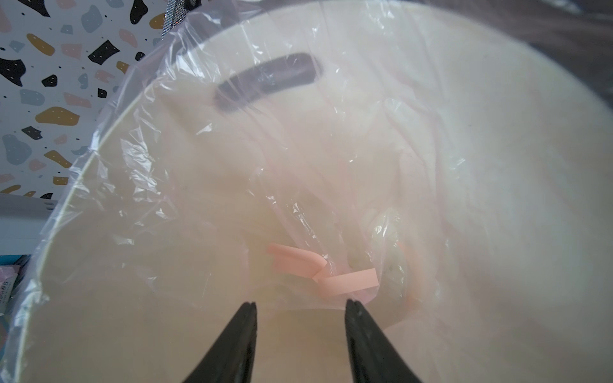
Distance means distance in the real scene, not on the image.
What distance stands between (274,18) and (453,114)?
110mm

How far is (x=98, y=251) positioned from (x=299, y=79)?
166mm

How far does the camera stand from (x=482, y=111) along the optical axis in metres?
0.101

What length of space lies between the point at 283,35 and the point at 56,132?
63.0 centimetres

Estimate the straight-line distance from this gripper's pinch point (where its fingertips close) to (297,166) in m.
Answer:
0.129

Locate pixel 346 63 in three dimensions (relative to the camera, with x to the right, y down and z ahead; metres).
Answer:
(0.027, -0.072, 0.130)

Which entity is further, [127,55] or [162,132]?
[127,55]

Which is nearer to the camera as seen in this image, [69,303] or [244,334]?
[244,334]

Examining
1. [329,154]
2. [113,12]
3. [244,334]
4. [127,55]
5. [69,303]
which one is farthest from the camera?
[127,55]

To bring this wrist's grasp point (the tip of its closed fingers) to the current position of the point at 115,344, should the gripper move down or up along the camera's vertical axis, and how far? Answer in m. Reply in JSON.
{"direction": "down", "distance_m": 0.041}

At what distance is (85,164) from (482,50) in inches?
8.55

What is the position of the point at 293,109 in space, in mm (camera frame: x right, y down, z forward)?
(-6, -58, 165)

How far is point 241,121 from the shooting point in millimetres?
173

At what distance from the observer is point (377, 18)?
106 millimetres

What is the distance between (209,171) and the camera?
186mm

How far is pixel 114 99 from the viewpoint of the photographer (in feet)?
0.434

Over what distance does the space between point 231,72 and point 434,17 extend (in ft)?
0.388

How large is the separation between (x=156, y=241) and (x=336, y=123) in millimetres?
156

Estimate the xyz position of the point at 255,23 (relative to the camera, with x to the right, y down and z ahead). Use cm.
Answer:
(-2.7, -9.1, 12.5)

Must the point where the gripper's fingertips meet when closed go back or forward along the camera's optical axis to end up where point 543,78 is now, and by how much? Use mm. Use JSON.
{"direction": "back", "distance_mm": 18}

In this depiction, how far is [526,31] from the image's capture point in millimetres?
75

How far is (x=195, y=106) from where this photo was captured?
0.511 feet

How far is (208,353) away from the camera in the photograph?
65 mm

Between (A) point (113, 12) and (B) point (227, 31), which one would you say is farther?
(A) point (113, 12)

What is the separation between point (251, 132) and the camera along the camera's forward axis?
0.180 metres

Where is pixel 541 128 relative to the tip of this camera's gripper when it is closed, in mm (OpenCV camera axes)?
(93, -73, -12)

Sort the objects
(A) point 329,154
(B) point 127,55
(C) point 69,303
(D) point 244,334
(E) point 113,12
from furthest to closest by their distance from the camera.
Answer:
(B) point 127,55, (E) point 113,12, (A) point 329,154, (C) point 69,303, (D) point 244,334
